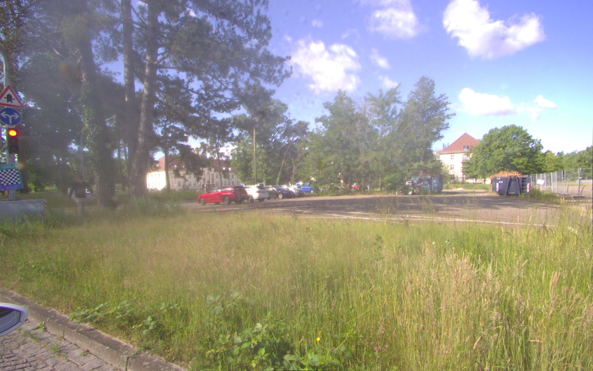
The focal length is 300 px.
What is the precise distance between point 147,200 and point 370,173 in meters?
24.1

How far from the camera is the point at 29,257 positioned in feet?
17.7

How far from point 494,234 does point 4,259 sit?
8918 mm

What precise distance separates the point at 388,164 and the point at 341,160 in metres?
4.43

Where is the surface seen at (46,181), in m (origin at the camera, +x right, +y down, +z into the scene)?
(-30.80, -1.11, 37.35)

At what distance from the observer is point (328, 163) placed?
33957 millimetres

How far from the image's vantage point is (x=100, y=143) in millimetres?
13178

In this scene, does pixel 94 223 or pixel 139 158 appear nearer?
pixel 94 223

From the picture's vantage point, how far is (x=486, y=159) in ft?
222

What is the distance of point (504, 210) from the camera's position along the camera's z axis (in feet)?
45.5

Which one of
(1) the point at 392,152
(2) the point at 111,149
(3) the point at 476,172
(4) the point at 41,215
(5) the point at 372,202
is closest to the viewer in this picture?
(4) the point at 41,215

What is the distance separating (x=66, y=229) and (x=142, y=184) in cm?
543

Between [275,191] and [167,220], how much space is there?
21.5 m

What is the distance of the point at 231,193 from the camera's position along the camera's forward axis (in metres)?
23.3

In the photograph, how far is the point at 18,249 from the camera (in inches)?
231

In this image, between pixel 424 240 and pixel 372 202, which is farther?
pixel 372 202

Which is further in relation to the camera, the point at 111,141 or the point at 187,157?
the point at 187,157

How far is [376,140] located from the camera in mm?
27762

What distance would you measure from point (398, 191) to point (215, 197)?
16921 mm

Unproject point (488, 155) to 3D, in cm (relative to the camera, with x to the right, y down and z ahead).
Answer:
(4145, -731, 6554)

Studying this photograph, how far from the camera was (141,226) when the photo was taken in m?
8.46

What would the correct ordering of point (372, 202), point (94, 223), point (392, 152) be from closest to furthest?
point (94, 223) → point (372, 202) → point (392, 152)

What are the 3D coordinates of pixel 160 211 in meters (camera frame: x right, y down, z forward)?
(-5.05, 0.71, 11.21)
